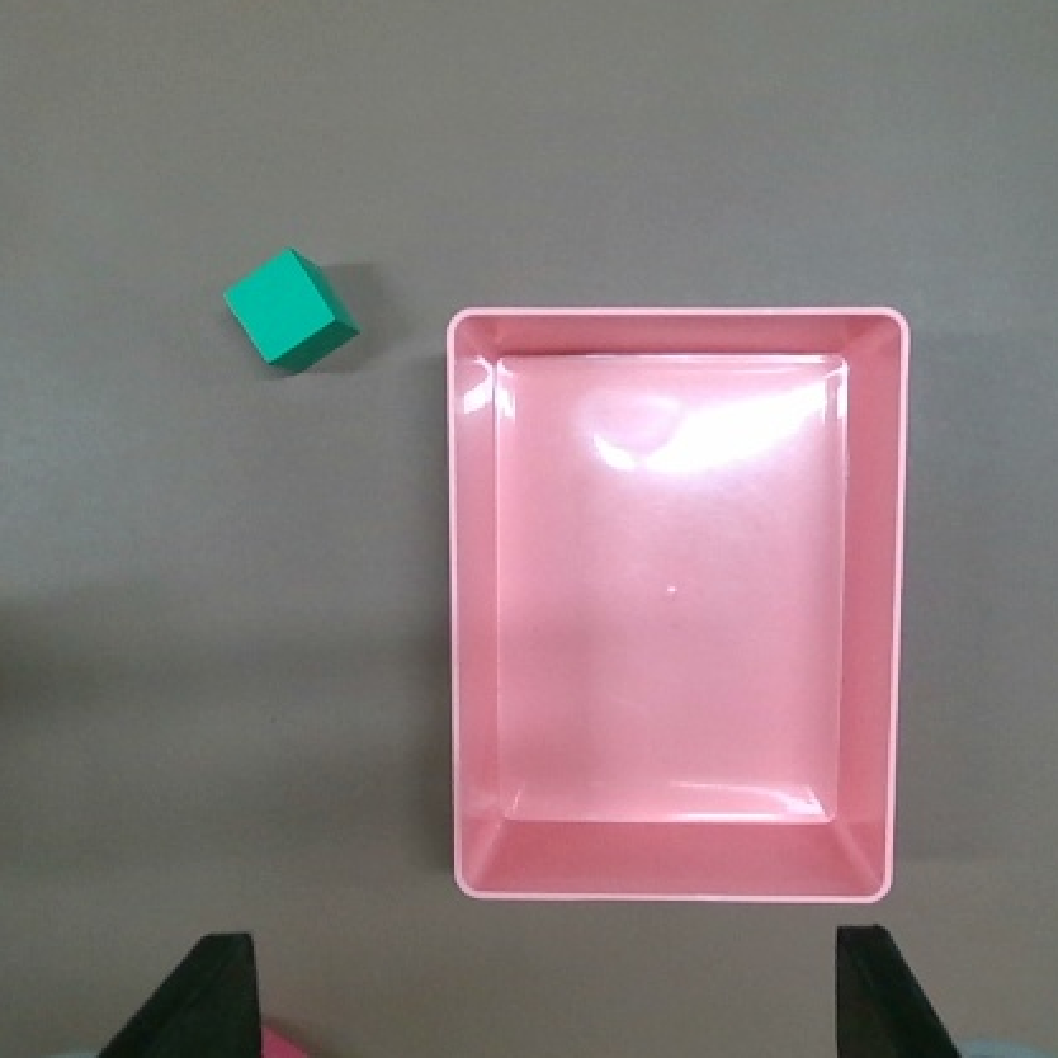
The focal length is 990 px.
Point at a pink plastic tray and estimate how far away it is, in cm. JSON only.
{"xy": [871, 605], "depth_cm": 56.1}
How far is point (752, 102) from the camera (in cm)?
59.0
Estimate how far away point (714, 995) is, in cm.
64.8
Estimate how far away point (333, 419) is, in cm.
61.8
